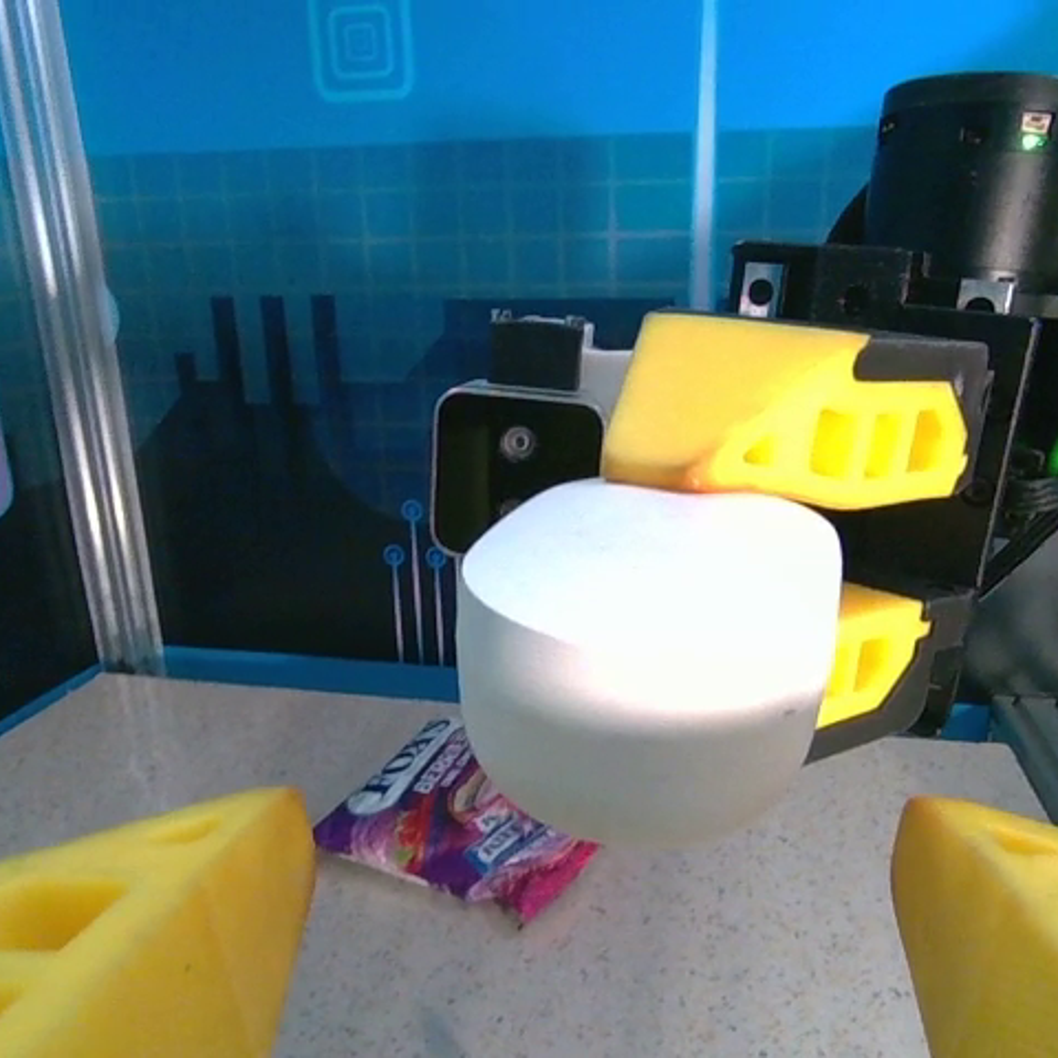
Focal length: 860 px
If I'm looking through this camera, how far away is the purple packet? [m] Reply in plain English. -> Along the camera's viewing axis, the purple packet is 0.453m out.
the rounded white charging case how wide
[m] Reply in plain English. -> From the image, the width of the rounded white charging case is estimated at 0.037m.
